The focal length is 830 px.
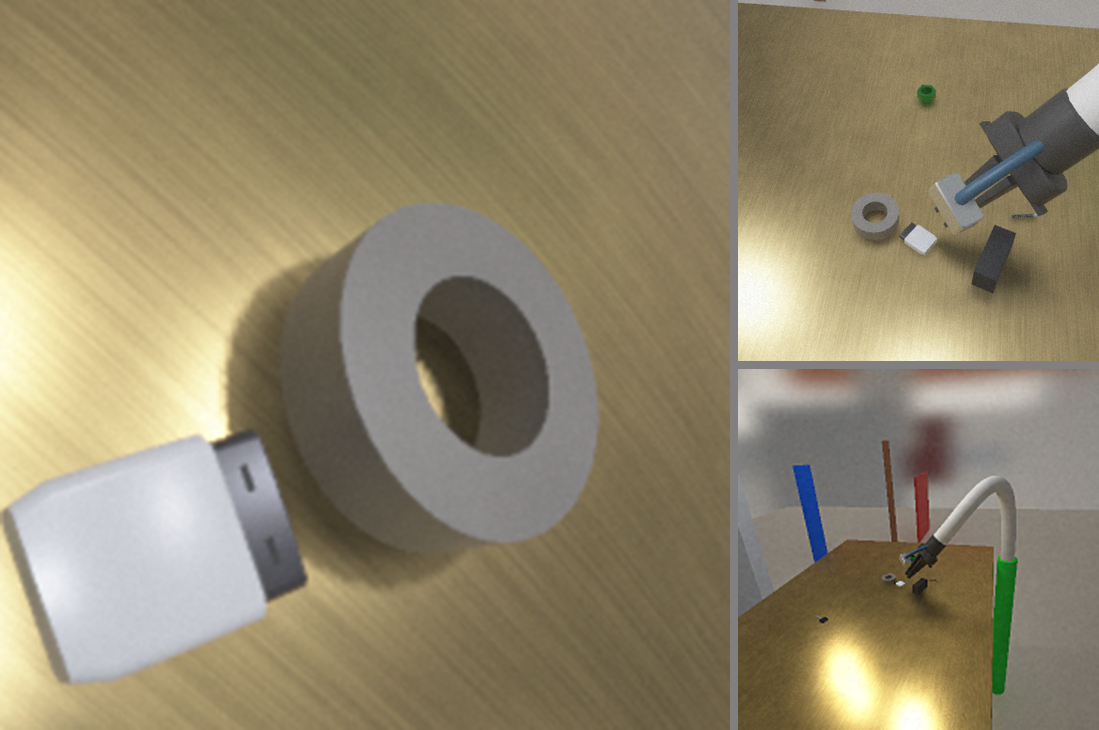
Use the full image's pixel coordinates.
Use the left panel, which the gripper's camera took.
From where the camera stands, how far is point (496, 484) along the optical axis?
0.137 metres

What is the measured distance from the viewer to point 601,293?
20.4cm

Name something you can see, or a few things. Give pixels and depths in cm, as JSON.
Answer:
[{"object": "plug", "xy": [151, 554], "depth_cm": 10.8}]

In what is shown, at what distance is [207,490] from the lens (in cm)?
11.5

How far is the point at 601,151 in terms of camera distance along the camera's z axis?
22.6 centimetres

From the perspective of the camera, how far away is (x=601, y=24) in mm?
257

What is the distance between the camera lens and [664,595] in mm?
188
